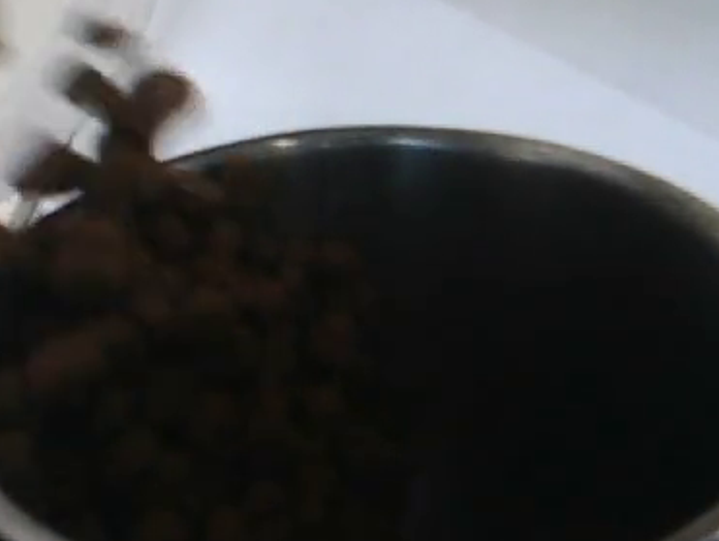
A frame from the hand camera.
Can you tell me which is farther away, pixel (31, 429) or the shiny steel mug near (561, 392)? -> shiny steel mug near (561, 392)
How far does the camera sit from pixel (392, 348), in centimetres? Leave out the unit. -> 14.5
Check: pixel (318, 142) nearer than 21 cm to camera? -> yes
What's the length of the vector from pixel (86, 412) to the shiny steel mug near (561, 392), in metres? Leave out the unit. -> 0.066
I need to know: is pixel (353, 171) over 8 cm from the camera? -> yes
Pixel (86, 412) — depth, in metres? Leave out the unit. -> 0.114
